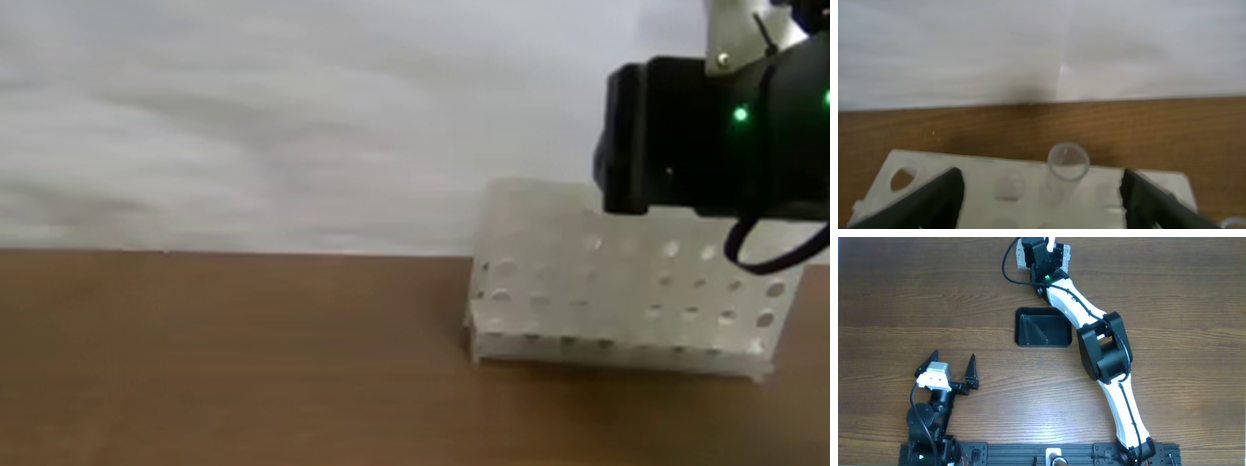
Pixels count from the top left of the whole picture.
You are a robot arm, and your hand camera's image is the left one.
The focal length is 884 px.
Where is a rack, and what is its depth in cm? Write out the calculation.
Pixel: (616, 303)
Endpoints: (473, 267), (796, 291)
Span in the image = sqrt((796 - 473)**2 + (291 - 267)**2) = 324 px
Physical span ~ 18.6 cm
Depth = focal length * physical span / span in the image = 884 * 18.6 / 324 = 50.7 cm
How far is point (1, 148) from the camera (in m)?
0.587
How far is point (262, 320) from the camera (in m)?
0.554
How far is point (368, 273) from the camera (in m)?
0.623
